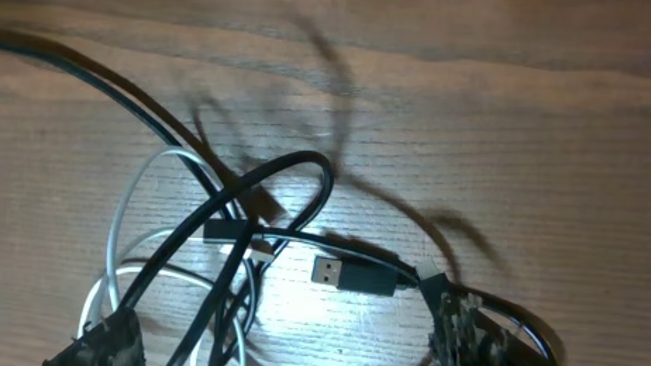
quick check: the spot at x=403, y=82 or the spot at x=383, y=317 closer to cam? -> the spot at x=403, y=82
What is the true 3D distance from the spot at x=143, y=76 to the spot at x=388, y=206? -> 126mm
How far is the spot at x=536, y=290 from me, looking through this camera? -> 221mm
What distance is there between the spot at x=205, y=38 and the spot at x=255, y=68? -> 25mm
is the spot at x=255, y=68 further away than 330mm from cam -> no
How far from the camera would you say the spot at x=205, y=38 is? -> 192mm
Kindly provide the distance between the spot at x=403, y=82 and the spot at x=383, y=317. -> 116mm
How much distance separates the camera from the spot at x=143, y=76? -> 200mm
